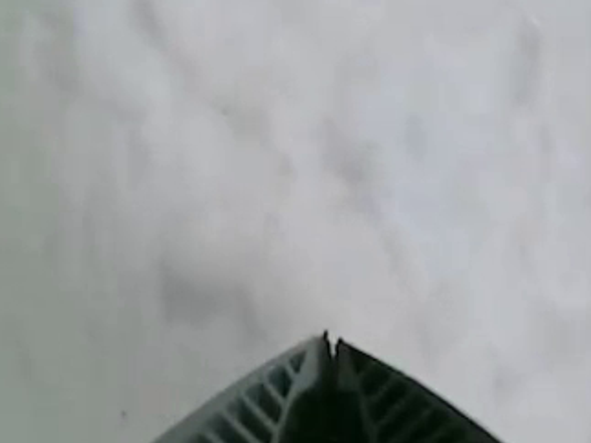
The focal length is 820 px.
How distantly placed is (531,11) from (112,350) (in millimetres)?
107

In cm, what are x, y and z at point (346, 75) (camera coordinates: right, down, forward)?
(1.0, -2.8, 16.1)

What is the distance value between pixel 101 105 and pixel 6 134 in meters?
0.022

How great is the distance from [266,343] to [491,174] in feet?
0.180

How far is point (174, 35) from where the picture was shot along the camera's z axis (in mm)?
171

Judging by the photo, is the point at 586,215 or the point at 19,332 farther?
the point at 19,332

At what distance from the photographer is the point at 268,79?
0.165m

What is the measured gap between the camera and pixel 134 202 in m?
0.173

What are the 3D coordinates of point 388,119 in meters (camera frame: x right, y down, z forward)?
(0.018, -0.020, 0.158)

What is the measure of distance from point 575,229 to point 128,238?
89 millimetres

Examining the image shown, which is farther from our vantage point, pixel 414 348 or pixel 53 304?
pixel 53 304

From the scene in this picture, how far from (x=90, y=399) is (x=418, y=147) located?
0.084 metres

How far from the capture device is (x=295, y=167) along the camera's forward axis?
0.163 metres

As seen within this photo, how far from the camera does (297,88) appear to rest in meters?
0.163

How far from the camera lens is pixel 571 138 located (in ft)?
0.489

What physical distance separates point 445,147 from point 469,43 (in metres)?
0.020

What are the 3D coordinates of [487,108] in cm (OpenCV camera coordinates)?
(3.6, -2.1, 15.3)

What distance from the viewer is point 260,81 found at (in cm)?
16.6

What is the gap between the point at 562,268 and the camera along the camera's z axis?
0.149m

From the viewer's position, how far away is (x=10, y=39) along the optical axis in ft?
0.594
